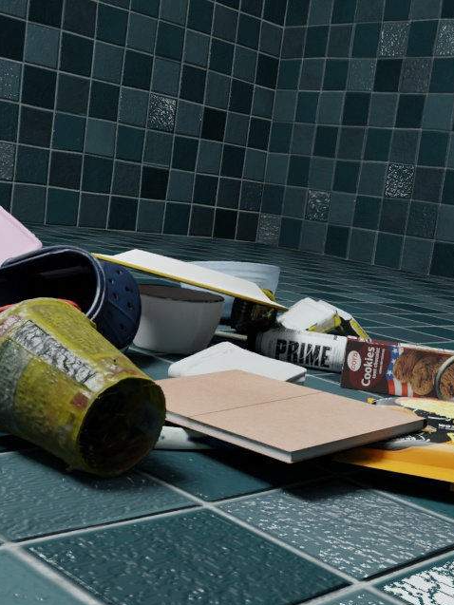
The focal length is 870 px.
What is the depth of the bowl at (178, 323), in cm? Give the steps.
Edge pixels: (140, 319), (219, 319)
Real span ≈ 9.1 cm
Apparent span = 219 − 140 = 79 px
Depth = focal length × real span / apparent span = 870 × 9.1 / 79 = 100.2 cm
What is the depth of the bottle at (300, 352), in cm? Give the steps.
Edge pixels: (253, 343), (345, 356)
Real span ≈ 10.6 cm
Apparent span = √((345 − 253)² + (356 − 343)²) = 93 px
Depth = focal length × real span / apparent span = 870 × 10.6 / 93 = 99.2 cm
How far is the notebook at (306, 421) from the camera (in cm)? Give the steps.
Edge pixels: (157, 380), (392, 437)
Real span ≈ 18.4 cm
Apparent span = √((392 − 157)² + (437 − 380)²) = 242 px
Depth = focal length × real span / apparent span = 870 × 18.4 / 242 = 66.1 cm
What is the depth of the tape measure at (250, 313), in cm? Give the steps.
Edge pixels: (230, 310), (275, 324)
Real span ≈ 6.4 cm
Apparent span = √((275 − 230)² + (324 − 310)²) = 47 px
Depth = focal length × real span / apparent span = 870 × 6.4 / 47 = 118.5 cm
